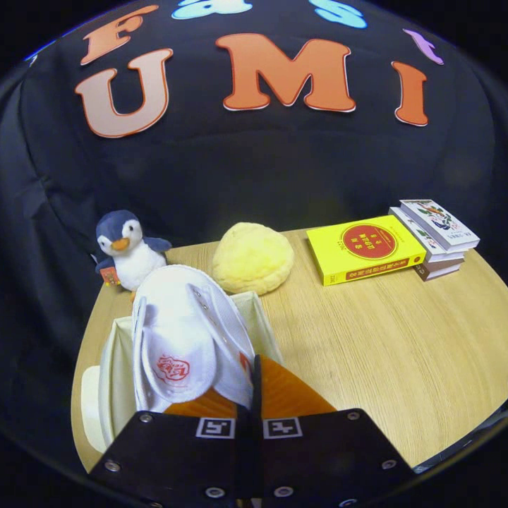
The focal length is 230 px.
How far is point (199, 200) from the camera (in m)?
0.66
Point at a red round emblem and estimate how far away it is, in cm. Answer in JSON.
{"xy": [365, 248], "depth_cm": 47.8}
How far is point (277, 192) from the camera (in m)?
0.64
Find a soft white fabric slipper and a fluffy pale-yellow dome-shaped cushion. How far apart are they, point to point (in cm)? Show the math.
Soft white fabric slipper: at (188, 339), depth ≈ 12.7 cm
Fluffy pale-yellow dome-shaped cushion: at (252, 267), depth ≈ 41.2 cm
Difference across the image ≈ 6.1 cm
Depth difference = 41.2 - 12.7 = 28.5 cm
Total distance = √(difference across the image² + depth difference²) = √(6.1² + 28.5²) = 29.1 cm
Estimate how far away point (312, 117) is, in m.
0.47
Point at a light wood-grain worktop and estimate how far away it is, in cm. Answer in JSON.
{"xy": [410, 353], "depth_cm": 31.4}
